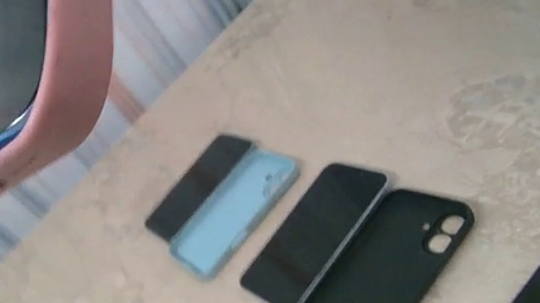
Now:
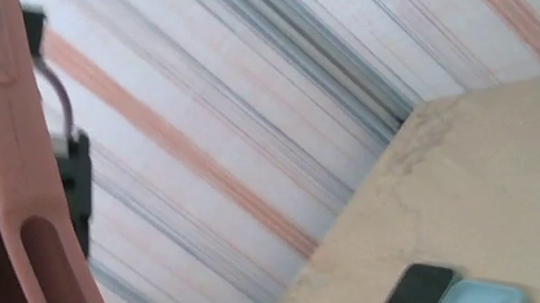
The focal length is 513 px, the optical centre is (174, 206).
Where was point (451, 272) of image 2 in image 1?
[248, 144]
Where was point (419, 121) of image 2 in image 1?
[256, 11]
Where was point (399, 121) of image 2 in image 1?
[238, 8]
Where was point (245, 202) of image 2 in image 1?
hidden
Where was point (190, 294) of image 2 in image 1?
hidden
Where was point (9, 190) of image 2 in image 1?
moved
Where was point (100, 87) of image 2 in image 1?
out of view
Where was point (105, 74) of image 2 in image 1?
out of view
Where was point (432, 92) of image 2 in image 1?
out of view
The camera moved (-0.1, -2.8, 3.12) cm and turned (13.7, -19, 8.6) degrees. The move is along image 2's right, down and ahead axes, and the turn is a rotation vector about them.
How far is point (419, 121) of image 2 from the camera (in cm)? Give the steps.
In image 1: (256, 11)
Lens distortion: small
Without the rotation = (256, 11) rotated by (-13.7, 19, -8.6) degrees = (412, 106)
Disparity in y = 106 - 121 = -15 px
Pixels from centre = 106 - 206 = -100 px
Depth = (focal length * move down - pixels from centre * move ahead) / disparity = (513 * (-2.8) - (-100) * 3.12) / (-15) = (-1436.4 - (-312)) / (-15) = -1124.4 / (-15) = 75.0 cm
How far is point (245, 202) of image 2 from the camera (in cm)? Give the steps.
In image 1: hidden, so can't triangulate
Depth by eye ~ 80.4 cm
